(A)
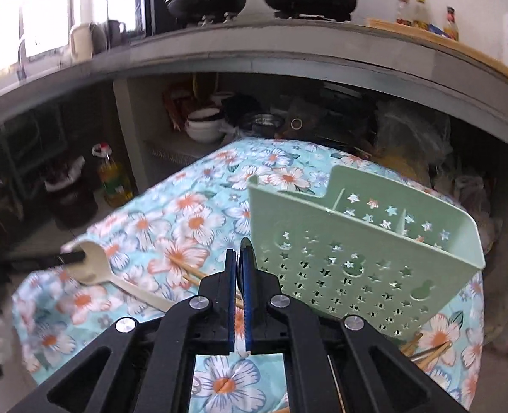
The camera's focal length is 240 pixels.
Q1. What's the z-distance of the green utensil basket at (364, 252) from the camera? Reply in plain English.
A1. The depth is 14.1 centimetres.

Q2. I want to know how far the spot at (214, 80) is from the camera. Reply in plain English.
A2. Approximately 108.8 centimetres.

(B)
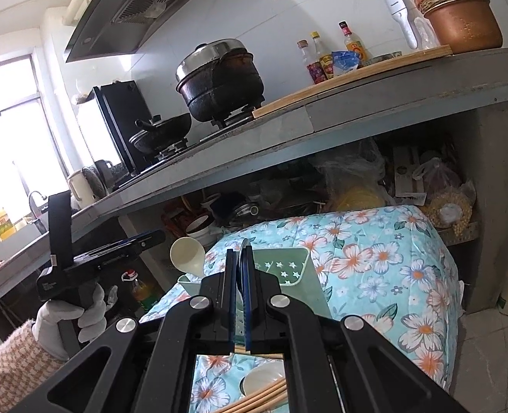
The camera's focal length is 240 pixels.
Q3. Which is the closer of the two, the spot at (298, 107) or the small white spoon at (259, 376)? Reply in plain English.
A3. The small white spoon at (259, 376).

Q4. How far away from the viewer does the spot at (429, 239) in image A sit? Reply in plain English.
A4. 16.7 centimetres from the camera.

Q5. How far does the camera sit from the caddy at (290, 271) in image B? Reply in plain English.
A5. Roughly 29.2 centimetres.

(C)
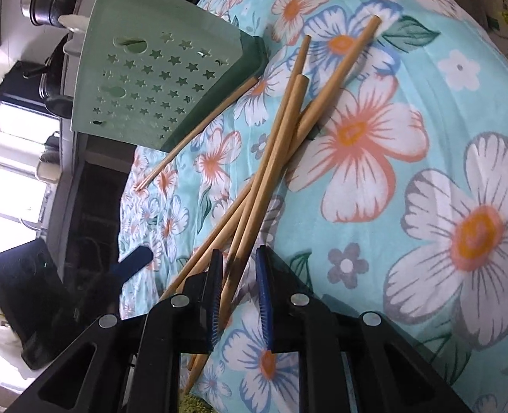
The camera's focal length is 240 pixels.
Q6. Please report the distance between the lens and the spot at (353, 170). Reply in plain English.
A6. Its depth is about 9.3 centimetres.

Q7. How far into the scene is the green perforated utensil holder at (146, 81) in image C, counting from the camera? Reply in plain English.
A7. Looks like 16.9 centimetres.

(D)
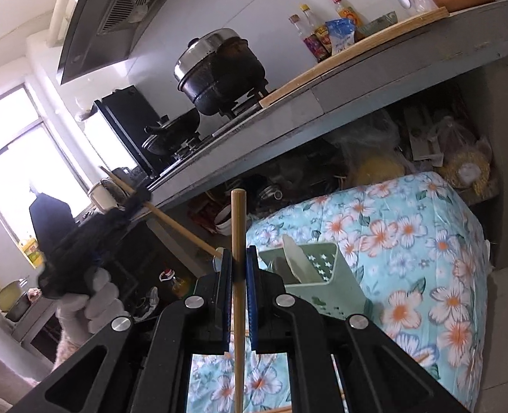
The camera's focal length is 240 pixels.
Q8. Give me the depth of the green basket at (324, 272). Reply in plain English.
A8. Its depth is about 31.1 centimetres.

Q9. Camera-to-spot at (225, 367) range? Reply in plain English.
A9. Roughly 34.4 centimetres.

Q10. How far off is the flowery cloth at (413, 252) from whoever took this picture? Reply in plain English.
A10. Its depth is about 30.3 centimetres.

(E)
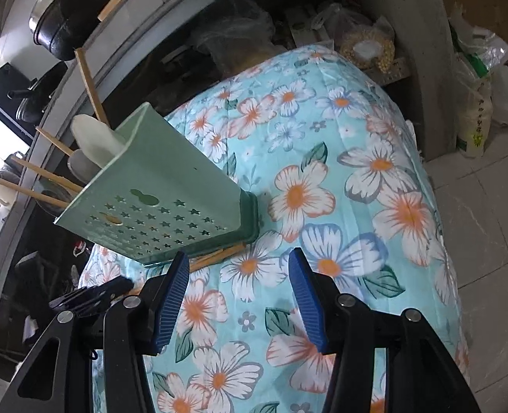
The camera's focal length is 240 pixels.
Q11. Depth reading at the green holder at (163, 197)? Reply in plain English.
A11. Approximately 16.5 centimetres.

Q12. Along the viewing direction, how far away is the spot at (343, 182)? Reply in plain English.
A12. 18.2 centimetres or so.

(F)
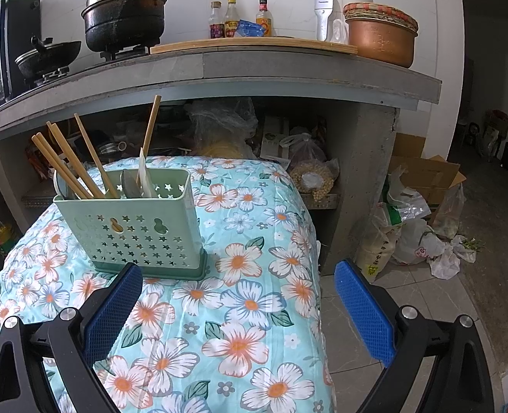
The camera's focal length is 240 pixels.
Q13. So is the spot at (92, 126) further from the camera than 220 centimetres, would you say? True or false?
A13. false

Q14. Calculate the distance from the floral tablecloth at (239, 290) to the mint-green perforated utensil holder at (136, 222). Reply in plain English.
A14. roughly 15.0 centimetres

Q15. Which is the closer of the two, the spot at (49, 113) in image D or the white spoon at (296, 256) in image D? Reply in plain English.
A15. That's the white spoon at (296, 256) in image D.

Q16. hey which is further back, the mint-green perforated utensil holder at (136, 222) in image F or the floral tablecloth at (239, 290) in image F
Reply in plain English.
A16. The farther one is the floral tablecloth.

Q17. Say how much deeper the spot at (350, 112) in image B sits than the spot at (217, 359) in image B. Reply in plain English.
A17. 8.5 centimetres, approximately.

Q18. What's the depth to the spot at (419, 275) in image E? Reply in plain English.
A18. 12.2 centimetres from the camera.

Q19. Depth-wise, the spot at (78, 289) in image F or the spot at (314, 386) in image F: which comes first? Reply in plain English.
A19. The spot at (314, 386) in image F.

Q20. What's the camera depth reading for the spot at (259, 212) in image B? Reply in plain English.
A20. Somewhere near 93.0 centimetres.

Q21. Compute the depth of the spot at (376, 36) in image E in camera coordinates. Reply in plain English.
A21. The depth is 37.4 centimetres.

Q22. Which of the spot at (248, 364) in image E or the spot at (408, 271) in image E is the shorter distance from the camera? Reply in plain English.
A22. It looks like the spot at (408, 271) in image E is nearer.

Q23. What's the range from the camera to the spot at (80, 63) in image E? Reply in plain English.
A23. The depth is 13.6 centimetres.

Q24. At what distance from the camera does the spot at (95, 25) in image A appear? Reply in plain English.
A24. Its depth is about 85.7 centimetres.

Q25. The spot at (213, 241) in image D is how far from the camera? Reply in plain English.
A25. The depth is 120.0 centimetres.

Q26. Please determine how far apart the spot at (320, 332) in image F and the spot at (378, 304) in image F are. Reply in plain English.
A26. They're about 22.6 centimetres apart.

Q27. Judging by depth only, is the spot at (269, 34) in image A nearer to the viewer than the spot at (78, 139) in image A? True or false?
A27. true

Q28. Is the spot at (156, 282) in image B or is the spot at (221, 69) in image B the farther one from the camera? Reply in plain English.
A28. The spot at (156, 282) in image B, by depth.

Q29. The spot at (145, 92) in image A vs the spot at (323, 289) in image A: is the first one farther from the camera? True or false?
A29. true

